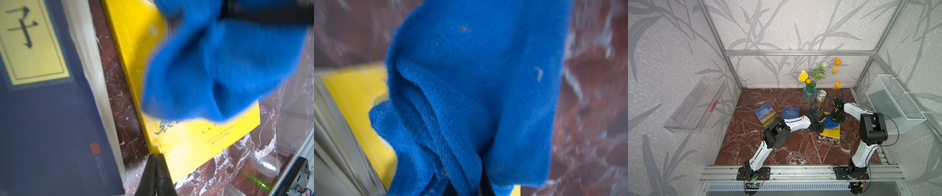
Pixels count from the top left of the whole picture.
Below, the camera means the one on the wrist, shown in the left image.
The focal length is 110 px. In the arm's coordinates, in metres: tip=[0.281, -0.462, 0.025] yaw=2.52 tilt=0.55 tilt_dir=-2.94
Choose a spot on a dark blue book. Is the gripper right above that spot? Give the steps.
Dark blue book: at (50, 118)
Where the gripper would land: (155, 157)
Error right in the picture ≈ -0.071 m
Error up in the picture ≈ 0.039 m
Picture right, in the arm's axes = (cos(yaw), sin(yaw)) = (cos(2.52), sin(2.52)) = (-0.813, 0.582)
Picture up, in the arm's axes = (-sin(yaw), cos(yaw)) = (-0.582, -0.813)
Move = error right × picture right + error up × picture up = -0.071 × (-0.813, 0.582) + 0.039 × (-0.582, -0.813) = (0.035, -0.073) m
New position = tip + move = (0.281, -0.462) + (0.035, -0.073) = (0.316, -0.535) m
Length of the move = √(0.035² + (-0.073)²) = 0.081 m
Lined up (within 0.02 m)? 0.081 ≥ 0.02, so no
